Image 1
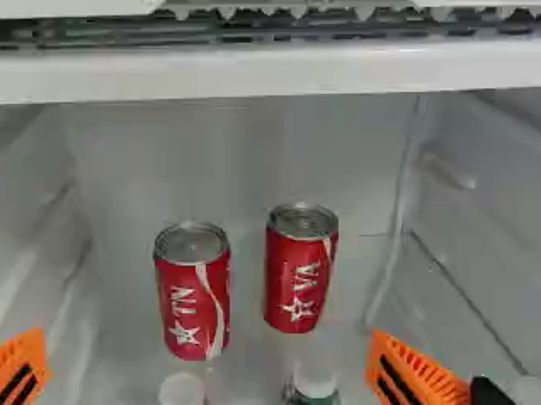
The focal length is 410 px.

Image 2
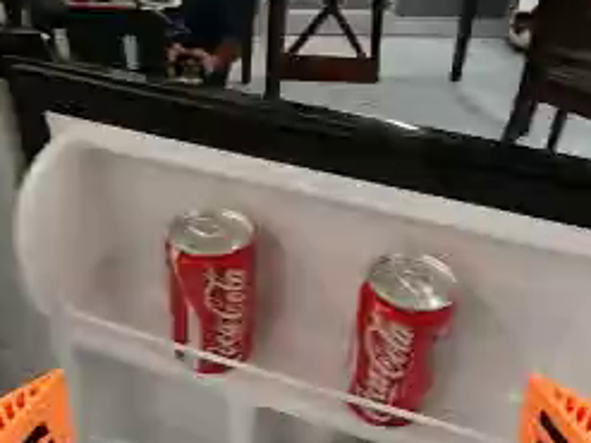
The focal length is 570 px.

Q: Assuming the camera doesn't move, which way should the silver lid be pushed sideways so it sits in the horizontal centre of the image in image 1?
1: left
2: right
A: 2
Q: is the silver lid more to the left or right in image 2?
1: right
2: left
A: 1
